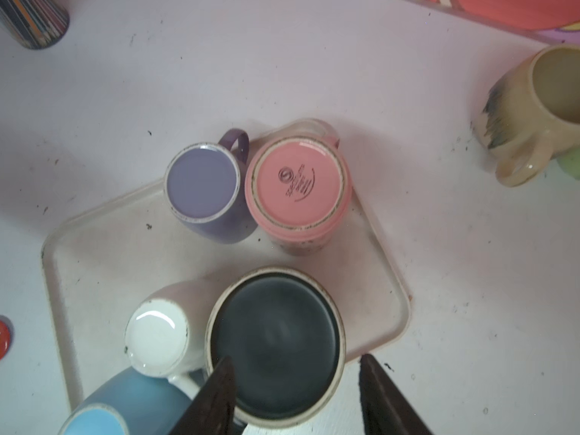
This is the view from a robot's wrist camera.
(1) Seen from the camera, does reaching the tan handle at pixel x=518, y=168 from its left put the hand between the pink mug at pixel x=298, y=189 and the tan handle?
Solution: yes
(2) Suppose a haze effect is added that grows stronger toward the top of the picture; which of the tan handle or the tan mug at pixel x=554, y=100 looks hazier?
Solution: the tan mug
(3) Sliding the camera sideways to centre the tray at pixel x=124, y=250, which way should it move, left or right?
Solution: left
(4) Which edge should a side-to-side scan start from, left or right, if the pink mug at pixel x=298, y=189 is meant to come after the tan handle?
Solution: right
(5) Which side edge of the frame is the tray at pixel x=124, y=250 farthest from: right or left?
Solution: right
